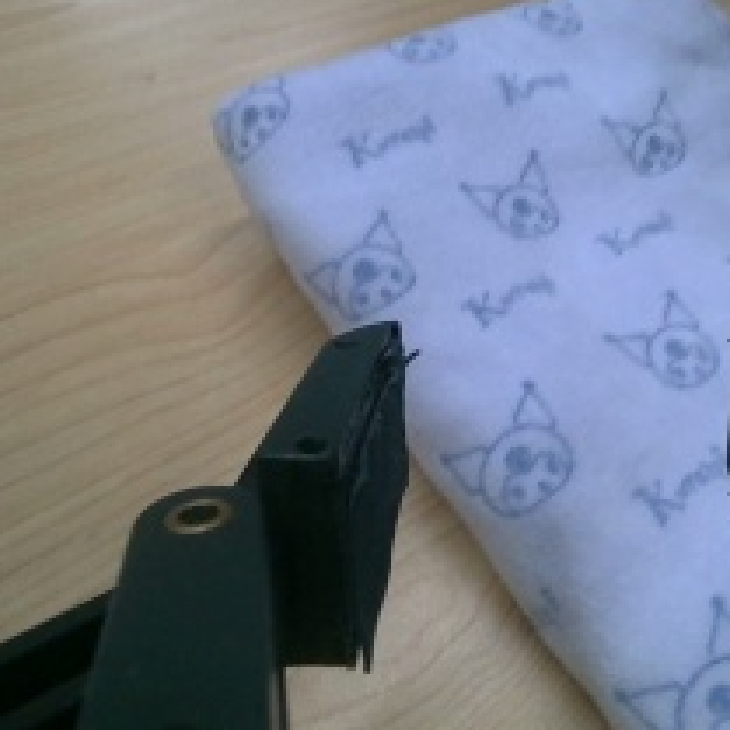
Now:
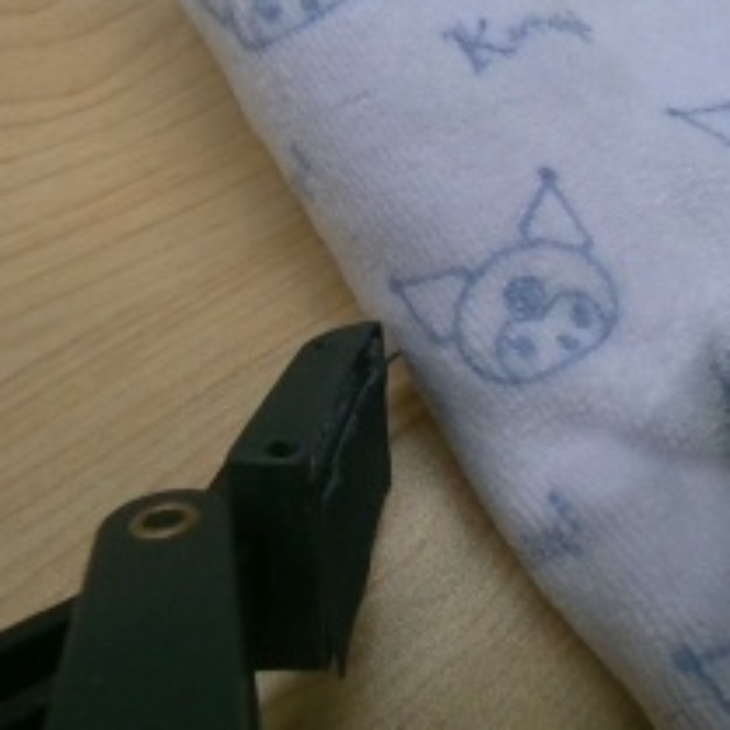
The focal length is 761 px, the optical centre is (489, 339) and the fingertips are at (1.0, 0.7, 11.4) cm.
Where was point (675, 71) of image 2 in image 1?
[609, 311]
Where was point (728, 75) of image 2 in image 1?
[641, 313]
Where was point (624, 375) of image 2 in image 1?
[578, 503]
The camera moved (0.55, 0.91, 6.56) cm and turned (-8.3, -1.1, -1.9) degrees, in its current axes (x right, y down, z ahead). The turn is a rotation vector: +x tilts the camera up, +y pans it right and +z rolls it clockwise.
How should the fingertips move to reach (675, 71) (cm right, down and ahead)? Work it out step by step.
Same point in image 1: (609, 311)
Lens distortion: small
Without the rotation = (609, 311) rotated by (8.3, 1.1, 1.9) degrees = (629, 203)
Shift in y = 203 − 71 = 132 px
Pixels from centre = 203 − 339 = -136 px
Depth = (focal length × move down − pixels from centre × move ahead) ÷ shift = (761 × 0.91 − (-136) × 6.56) ÷ 132 = (692.51 − (-892.16)) ÷ 132 = 1584.67 ÷ 132 = 12.0 cm
Right of the camera = (x − centre x) × depth ÷ focal length = (675 − 489) × 12.0 ÷ 761 = 2.9 cm
Down from the camera = (y − centre y) × depth ÷ focal length = (71 − 339) × 12.0 ÷ 761 = -4.2 cm
Offset = (right, down, depth) − fingertips = (2.9, -4.2, 12.0) − (1.0, 0.7, 11.4) = (1.9, -4.9, 0.6) cm
Would the fingertips close on that exact spot? no
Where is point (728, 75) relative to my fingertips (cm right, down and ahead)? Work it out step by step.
Same point in image 1: (641, 313)
Lens distortion: small
Without the rotation = (641, 313) rotated by (8.3, 1.1, 1.9) degrees = (661, 206)
Shift in y = 206 − 75 = 131 px
Pixels from centre = 206 − 339 = -133 px
Depth = (focal length × move down − pixels from centre × move ahead) ÷ shift = (761 × 0.91 − (-133) × 6.56) ÷ 131 = (692.51 − (-872.48)) ÷ 131 = 1564.99 ÷ 131 = 11.9 cm
Right of the camera = (x − centre x) × depth ÷ focal length = (728 − 489) × 11.9 ÷ 761 = 3.7 cm
Down from the camera = (y − centre y) × depth ÷ focal length = (75 − 339) × 11.9 ÷ 761 = -4.1 cm
Offset = (right, down, depth) − fingertips = (3.7, -4.1, 11.9) − (1.0, 0.7, 11.4) = (2.7, -4.8, 0.5) cm
Would the fingertips close on that exact spot? no
